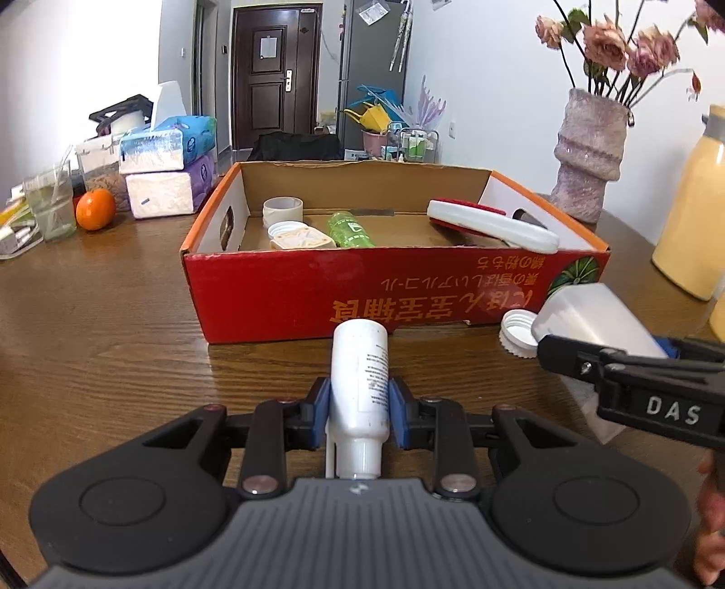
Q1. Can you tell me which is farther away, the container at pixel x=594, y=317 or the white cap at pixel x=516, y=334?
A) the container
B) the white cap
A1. B) the white cap

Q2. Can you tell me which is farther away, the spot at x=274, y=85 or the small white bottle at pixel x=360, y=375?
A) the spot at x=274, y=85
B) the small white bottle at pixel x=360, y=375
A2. A) the spot at x=274, y=85

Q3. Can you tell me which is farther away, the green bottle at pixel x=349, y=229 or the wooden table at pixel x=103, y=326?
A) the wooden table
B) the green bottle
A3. B) the green bottle

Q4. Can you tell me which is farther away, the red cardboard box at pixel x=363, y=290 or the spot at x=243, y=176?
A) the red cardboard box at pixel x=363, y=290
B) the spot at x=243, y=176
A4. B) the spot at x=243, y=176

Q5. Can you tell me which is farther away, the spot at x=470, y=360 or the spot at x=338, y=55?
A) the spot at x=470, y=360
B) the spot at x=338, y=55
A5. B) the spot at x=338, y=55

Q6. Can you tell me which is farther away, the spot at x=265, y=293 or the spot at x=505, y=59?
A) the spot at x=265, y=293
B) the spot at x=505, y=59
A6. B) the spot at x=505, y=59

